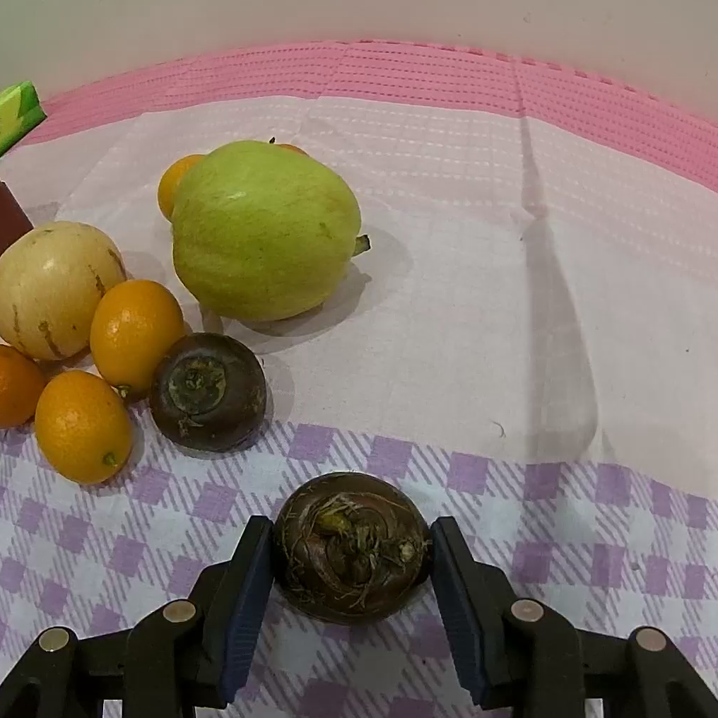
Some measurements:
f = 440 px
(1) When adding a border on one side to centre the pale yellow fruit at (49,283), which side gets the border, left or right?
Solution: left
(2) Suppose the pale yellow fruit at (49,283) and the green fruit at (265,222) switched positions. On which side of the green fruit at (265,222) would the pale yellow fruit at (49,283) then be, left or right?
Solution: right
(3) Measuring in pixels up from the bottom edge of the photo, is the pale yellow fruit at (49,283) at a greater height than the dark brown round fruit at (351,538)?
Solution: yes
